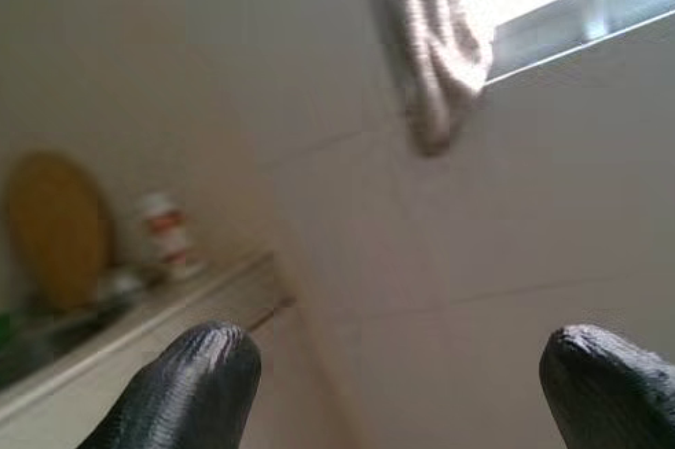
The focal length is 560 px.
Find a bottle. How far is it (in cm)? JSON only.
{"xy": [164, 220], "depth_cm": 81.7}
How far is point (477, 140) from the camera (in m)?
0.613
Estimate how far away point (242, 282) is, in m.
0.773
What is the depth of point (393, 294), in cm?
78.3
